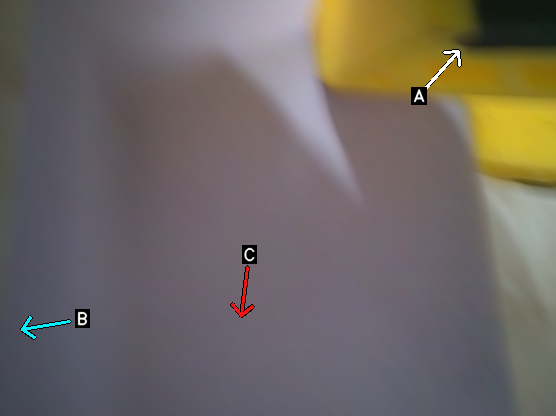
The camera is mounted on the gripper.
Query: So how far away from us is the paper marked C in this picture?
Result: 0.095 metres
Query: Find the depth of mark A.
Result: 0.072 metres
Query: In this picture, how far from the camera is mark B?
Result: 0.068 metres
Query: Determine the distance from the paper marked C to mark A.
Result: 0.053 metres
